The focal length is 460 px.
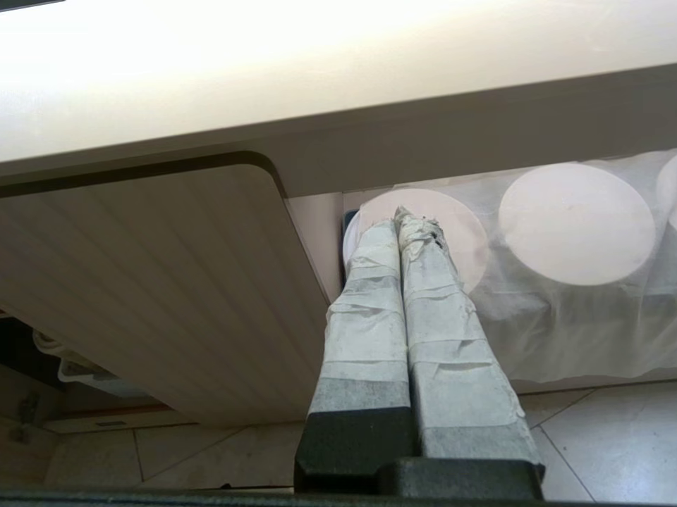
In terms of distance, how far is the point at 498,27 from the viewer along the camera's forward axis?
0.376 m

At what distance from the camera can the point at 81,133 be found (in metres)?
0.391

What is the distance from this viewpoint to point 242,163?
15.65 inches

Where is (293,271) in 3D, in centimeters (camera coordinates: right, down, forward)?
(-5.4, 2.2, 54.6)

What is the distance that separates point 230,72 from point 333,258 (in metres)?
0.358

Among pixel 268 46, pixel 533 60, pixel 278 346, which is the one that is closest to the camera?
pixel 533 60

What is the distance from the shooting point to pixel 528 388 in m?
1.019

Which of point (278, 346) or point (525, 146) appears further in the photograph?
point (278, 346)

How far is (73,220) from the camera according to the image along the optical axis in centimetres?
45.6

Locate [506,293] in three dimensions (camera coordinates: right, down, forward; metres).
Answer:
(0.275, 0.066, 0.720)

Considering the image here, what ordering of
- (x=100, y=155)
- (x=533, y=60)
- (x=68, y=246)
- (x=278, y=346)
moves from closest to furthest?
(x=533, y=60) → (x=100, y=155) → (x=68, y=246) → (x=278, y=346)

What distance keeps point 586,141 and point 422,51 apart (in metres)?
0.167

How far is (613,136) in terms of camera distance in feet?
1.273

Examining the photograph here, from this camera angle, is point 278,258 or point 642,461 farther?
point 642,461

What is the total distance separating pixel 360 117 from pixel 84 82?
10.91 inches

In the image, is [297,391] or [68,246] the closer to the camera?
[68,246]

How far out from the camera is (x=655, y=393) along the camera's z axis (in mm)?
1015

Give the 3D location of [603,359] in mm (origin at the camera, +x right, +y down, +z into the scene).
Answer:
(501, 201, 818)

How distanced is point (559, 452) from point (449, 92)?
3.140 feet

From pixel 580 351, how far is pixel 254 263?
2.025 ft

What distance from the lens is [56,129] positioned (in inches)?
15.76

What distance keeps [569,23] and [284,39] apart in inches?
9.82

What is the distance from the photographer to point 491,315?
0.713 metres
